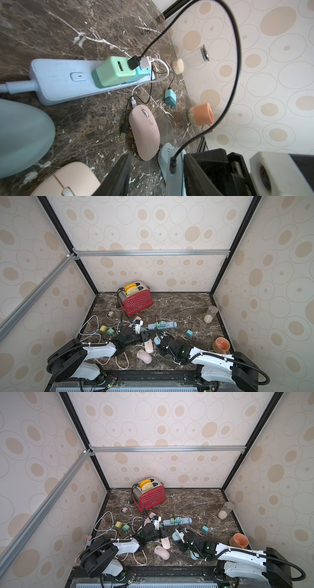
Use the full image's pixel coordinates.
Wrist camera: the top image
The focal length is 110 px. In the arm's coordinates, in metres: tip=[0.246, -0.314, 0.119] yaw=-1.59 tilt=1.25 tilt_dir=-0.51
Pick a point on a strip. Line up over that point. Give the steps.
Strip: at (56, 81)
Where the gripper would land: (90, 162)
Error right in the image ≈ -0.072 m
Error up in the image ≈ 0.071 m
Image right, in the arm's axes = (cos(yaw), sin(yaw)) = (cos(-1.59), sin(-1.59)) = (-0.019, -1.000)
Image up, in the arm's axes = (-sin(yaw), cos(yaw)) = (1.000, -0.019)
Move = error right × image right + error up × image up = -0.072 × (-0.019, -1.000) + 0.071 × (1.000, -0.019) = (0.072, 0.071) m
Goal = tip + move = (0.246, -0.314) + (0.072, 0.071) = (0.318, -0.243) m
Length of the move = √(0.072² + 0.071²) = 0.101 m
Lined up before moving (within 0.02 m)? 0.101 ≥ 0.02, so no
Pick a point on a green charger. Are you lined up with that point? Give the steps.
Green charger: at (113, 72)
Where the gripper would land: (90, 162)
Error right in the image ≈ -0.034 m, after correcting for the viewing angle (in raw pixels, the point is right of the landing spot)
Error up in the image ≈ 0.087 m
Image right, in the arm's axes = (cos(yaw), sin(yaw)) = (cos(-1.59), sin(-1.59)) = (-0.019, -1.000)
Image up, in the arm's axes = (-sin(yaw), cos(yaw)) = (1.000, -0.019)
Move = error right × image right + error up × image up = -0.034 × (-0.019, -1.000) + 0.087 × (1.000, -0.019) = (0.088, 0.032) m
Goal = tip + move = (0.246, -0.314) + (0.088, 0.032) = (0.334, -0.282) m
Length of the move = √(0.088² + 0.032²) = 0.094 m
Lined up (within 0.02 m)? 0.094 ≥ 0.02, so no
